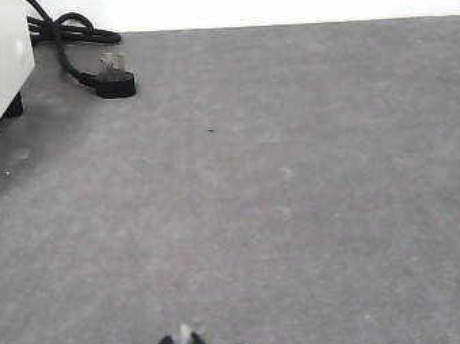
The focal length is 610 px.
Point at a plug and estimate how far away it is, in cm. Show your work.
Location: (113, 83)
Edges: (95, 75), (133, 75)
Apparent size = 133 − 95 = 38 px
Physical size ≈ 3.5 cm
Depth = focal length × physical size / apparent size = 610 × 3.5 / 38 = 56.2 cm
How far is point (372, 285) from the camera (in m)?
0.329
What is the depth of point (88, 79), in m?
0.571
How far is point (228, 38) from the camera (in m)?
0.695
